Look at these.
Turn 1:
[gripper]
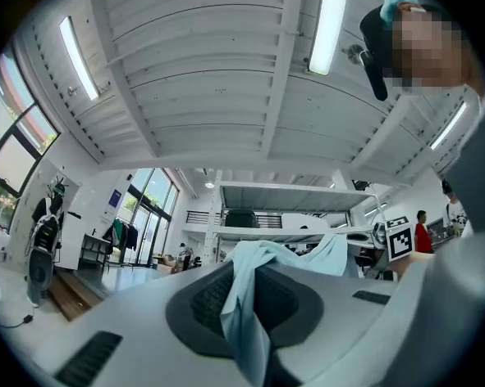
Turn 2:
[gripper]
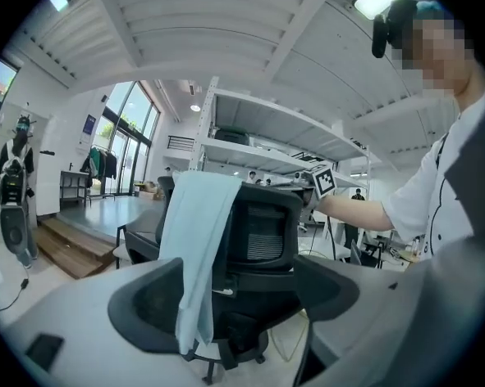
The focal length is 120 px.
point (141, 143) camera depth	4.26 m
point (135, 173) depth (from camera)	4.28 m
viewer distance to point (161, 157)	5.80 m
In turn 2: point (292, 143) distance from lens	1.49 m
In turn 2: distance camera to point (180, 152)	6.37 m
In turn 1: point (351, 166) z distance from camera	2.07 m
